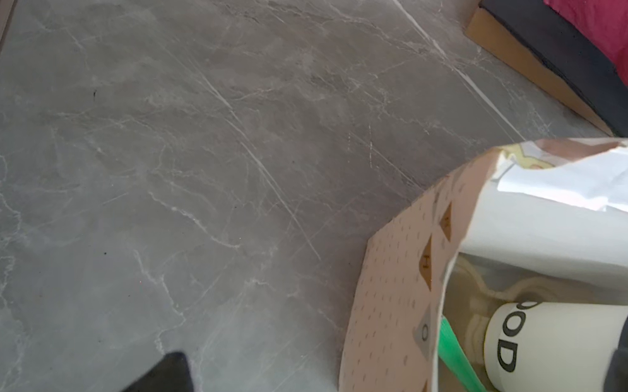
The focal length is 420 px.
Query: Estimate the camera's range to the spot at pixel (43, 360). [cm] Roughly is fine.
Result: 36 cm or so.
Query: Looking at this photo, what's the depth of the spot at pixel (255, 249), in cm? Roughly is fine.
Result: I'd estimate 37 cm.
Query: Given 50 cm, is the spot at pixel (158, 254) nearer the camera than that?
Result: yes
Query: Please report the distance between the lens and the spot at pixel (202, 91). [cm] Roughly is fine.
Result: Looks like 40 cm.
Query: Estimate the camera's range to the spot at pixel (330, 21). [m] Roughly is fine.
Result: Approximately 0.42 m.
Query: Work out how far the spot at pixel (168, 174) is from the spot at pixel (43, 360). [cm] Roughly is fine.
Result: The distance is about 14 cm.
